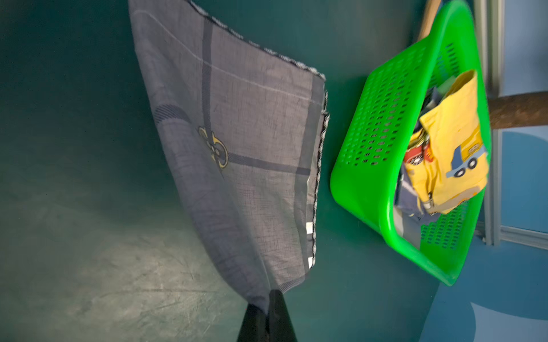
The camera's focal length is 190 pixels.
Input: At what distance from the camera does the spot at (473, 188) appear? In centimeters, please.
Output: 31.0 centimeters
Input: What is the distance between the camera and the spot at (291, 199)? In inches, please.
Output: 8.4 inches
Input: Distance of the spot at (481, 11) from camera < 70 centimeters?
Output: Yes
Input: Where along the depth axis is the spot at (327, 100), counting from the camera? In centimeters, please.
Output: 23.4 centimeters
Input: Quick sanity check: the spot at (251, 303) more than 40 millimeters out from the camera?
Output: Yes
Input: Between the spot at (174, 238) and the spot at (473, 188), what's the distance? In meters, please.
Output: 0.438 meters
